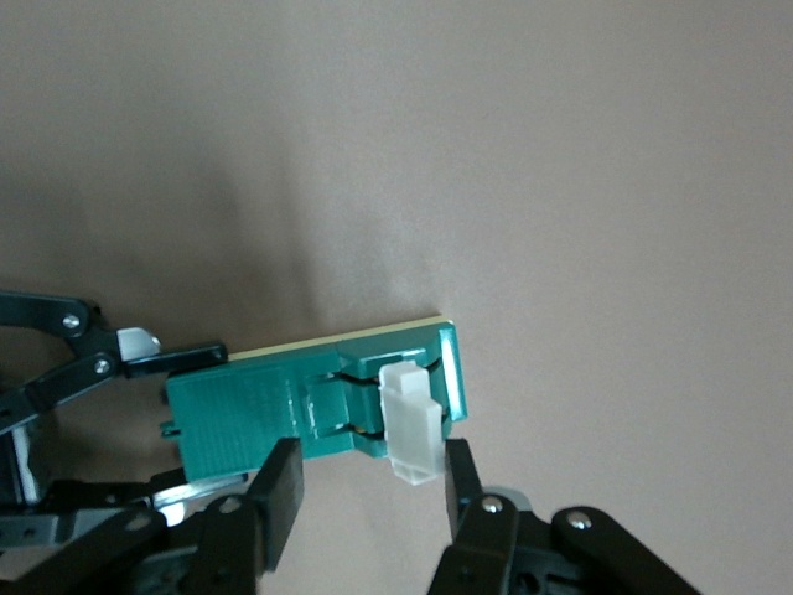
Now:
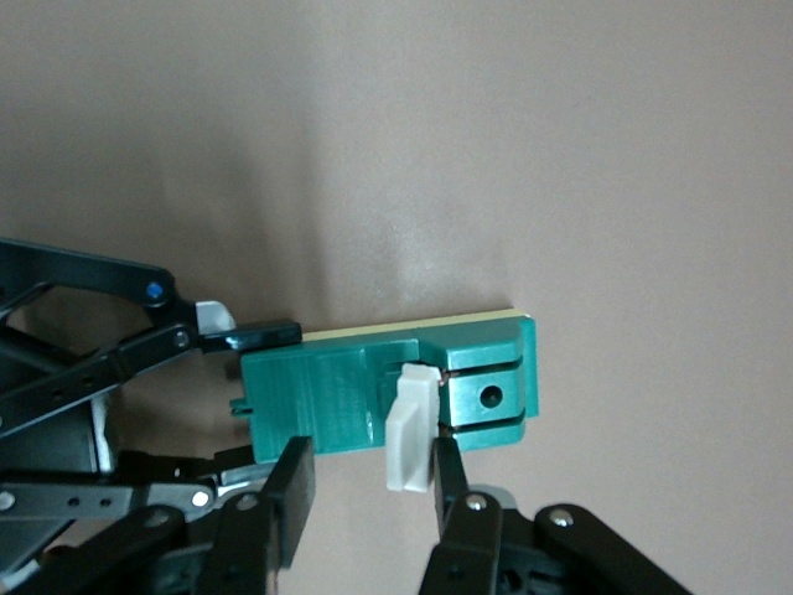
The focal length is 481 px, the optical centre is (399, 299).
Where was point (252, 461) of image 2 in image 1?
[184, 481]
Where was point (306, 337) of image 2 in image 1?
[232, 357]
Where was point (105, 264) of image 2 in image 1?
[19, 299]
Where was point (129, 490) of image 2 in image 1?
[55, 518]
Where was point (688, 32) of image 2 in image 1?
[586, 44]
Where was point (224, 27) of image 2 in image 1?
[136, 65]
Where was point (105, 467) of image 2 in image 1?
[31, 498]
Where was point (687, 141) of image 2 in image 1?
[596, 146]
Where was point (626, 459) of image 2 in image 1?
[565, 454]
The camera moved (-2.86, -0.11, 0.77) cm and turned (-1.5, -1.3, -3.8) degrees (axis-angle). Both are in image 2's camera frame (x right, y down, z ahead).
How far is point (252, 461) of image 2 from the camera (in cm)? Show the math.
Match in image 1: (184, 481)
Lens distortion: small
With the camera's turn undone = (184, 481) rotated by (1.5, 1.3, 3.8) degrees = (188, 451)
Shift in x = 188 - 252 = -64 px
Pixels from centre = 188 - 399 = -211 px
Depth = (focal length × move right - pixels from centre × move ahead) / shift = (481 × (-2.86) - (-211) × 0.77) / (-64) = (-1375.66 - (-162.47)) / (-64) = -1213.19 / (-64) = 19.0 cm
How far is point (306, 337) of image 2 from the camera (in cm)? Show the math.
Match in image 1: (232, 357)
Lens distortion: small
With the camera's turn undone = (232, 357) rotated by (1.5, 1.3, 3.8) degrees = (242, 333)
Shift in x = 242 - 306 = -64 px
Pixels from centre = 242 - 399 = -157 px
Depth = (focal length × move right - pixels from centre × move ahead) / shift = (481 × (-2.86) - (-157) × 0.77) / (-64) = (-1375.66 - (-120.89)) / (-64) = -1254.77 / (-64) = 19.6 cm
